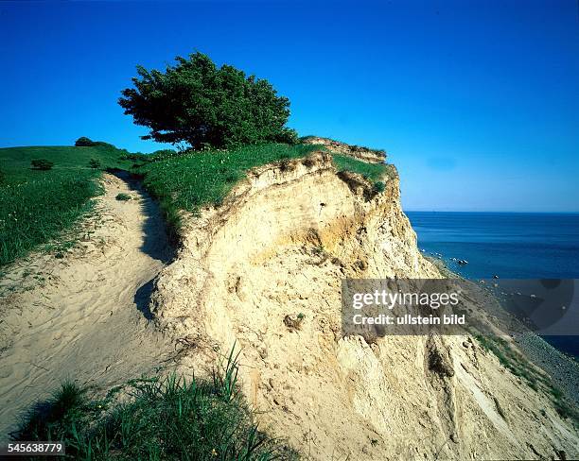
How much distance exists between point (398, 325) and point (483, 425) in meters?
4.70

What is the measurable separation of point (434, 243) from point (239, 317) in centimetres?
6676

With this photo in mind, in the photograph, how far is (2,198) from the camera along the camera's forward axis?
1136 centimetres

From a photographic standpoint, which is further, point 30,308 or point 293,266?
point 293,266

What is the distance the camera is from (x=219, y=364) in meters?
5.20

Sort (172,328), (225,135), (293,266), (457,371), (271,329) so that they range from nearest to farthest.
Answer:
(172,328)
(271,329)
(293,266)
(457,371)
(225,135)

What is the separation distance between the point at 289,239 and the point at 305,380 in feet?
16.5

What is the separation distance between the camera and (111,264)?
859 cm

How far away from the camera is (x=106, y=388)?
4348mm

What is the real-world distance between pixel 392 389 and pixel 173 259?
8.68 m

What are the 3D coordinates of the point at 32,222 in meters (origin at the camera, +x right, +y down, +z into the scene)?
(-8.27, -0.26, 9.33)

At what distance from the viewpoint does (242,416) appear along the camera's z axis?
4070 millimetres

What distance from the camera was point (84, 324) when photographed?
657cm

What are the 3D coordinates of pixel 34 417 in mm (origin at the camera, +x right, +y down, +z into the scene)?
(-3571, 2617, 4059)

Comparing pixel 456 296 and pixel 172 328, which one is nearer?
pixel 172 328

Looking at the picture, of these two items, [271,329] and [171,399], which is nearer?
[171,399]

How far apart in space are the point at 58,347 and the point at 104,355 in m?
1.43

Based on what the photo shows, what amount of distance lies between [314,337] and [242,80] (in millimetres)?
19024

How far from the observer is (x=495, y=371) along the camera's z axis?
50.5 ft

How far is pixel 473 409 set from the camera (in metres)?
11.8

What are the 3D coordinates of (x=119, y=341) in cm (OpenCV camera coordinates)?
(-336, 220, 573)

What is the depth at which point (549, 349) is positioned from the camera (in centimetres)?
2166

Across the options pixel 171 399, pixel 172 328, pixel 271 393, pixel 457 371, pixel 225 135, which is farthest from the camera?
pixel 225 135
